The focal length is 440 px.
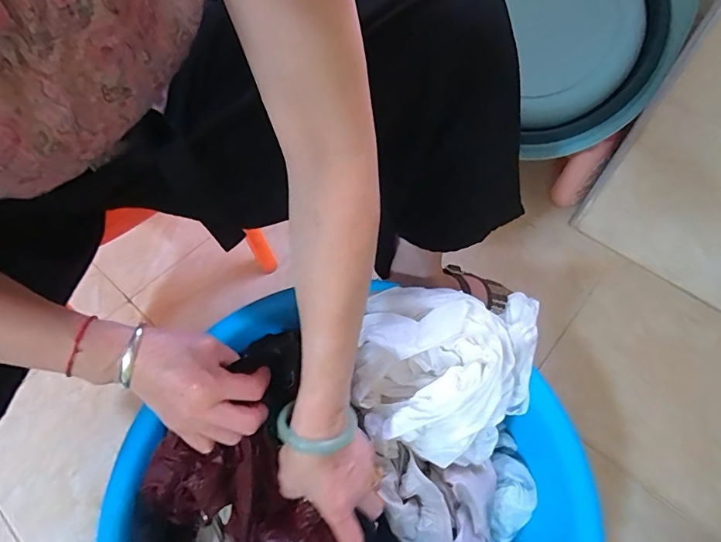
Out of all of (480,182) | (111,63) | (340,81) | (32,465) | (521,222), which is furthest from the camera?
(521,222)

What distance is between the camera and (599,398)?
68.3cm

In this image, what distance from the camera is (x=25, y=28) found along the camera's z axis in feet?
0.625

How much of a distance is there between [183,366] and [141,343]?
41 mm

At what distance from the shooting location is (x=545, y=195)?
2.924 feet

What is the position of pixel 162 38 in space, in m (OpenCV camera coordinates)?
(-0.109, -0.128, 0.243)

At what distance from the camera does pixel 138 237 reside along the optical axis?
838 mm

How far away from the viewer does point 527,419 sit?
530 millimetres

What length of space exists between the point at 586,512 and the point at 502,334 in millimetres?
195

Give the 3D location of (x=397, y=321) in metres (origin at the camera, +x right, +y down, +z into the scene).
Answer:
(0.041, 0.056, 0.490)

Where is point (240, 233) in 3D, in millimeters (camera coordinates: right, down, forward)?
(-138, -43, 509)

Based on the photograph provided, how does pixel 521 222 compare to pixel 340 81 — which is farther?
pixel 521 222

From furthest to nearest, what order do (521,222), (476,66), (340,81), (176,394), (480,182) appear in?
(521,222) > (480,182) > (476,66) > (176,394) > (340,81)

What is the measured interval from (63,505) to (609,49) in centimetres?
103.5

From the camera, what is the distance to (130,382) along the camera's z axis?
0.376 meters

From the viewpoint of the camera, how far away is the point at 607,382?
2.280 feet

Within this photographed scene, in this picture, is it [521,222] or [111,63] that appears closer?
[111,63]

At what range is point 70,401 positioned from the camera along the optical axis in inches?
26.35

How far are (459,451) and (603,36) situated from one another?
660mm

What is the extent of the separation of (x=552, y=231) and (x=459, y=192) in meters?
0.427

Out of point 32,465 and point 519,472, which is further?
point 32,465

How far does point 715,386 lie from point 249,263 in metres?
0.780

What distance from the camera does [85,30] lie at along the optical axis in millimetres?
207
